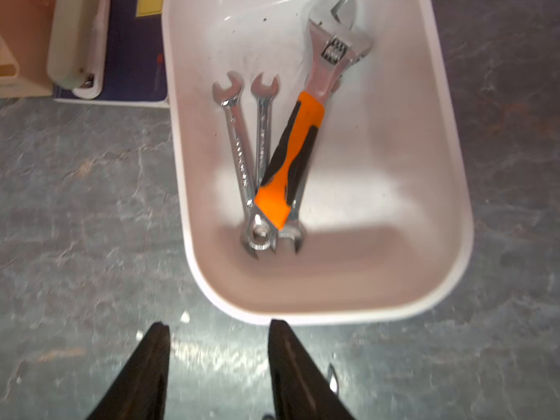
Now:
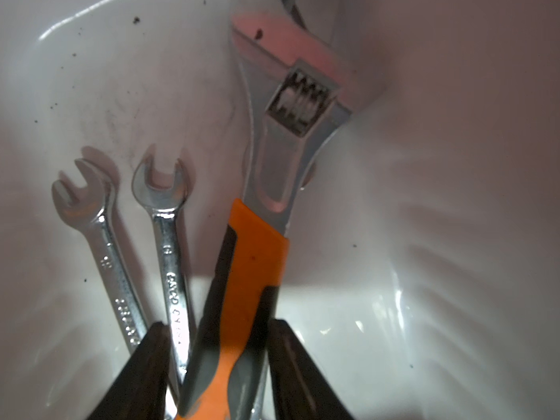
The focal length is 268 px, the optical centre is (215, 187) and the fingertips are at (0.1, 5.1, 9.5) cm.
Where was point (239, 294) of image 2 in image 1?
[299, 129]
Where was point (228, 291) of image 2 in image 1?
[293, 127]
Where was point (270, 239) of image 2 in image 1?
[317, 105]
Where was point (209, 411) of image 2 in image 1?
[277, 183]
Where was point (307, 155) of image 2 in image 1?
[336, 73]
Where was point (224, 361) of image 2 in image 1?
[287, 159]
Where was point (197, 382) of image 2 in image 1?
[273, 169]
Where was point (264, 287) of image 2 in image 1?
[311, 125]
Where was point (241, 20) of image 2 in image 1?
[313, 17]
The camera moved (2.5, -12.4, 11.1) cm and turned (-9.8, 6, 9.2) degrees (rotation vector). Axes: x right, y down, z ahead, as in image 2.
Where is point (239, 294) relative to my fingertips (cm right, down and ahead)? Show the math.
Match in image 1: (299, 129)
Lens distortion: small
With the camera's turn undone = (299, 129) rotated by (9.8, -6, -9.2) degrees = (259, 70)
Disparity in y = 70 - 294 = -224 px
Pixels from centre = 70 - 187 = -117 px
Depth = (focal length * move down - pixels from centre * move ahead) / disparity = (268 * (-12.4) - (-117) * 11.1) / (-224) = (-3323.2 - (-1298.7)) / (-224) = -2024.5 / (-224) = 9.0 cm
Right of the camera: about 0.8 cm
Down from the camera: about 3.4 cm
Offset = (right, down, depth) - fingertips = (0.8, 3.4, 9.0) - (0.1, 5.1, 9.5) = (0.7, -1.7, -0.5) cm
Is that point where the fingertips would close? maybe
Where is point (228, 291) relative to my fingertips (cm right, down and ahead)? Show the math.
Match in image 1: (293, 127)
Lens distortion: small
With the camera's turn undone = (293, 127) rotated by (9.8, -6, -9.2) degrees = (252, 68)
Disparity in y = 68 - 291 = -223 px
Pixels from centre = 68 - 187 = -119 px
Depth = (focal length * move down - pixels from centre * move ahead) / disparity = (268 * (-12.4) - (-119) * 11.1) / (-223) = (-3323.2 - (-1320.9)) / (-223) = -2002.3 / (-223) = 9.0 cm
Right of the camera: about 0.4 cm
Down from the camera: about 3.3 cm
Offset = (right, down, depth) - fingertips = (0.4, 3.3, 9.0) - (0.1, 5.1, 9.5) = (0.3, -1.8, -0.5) cm
Is that point where the fingertips would close? no
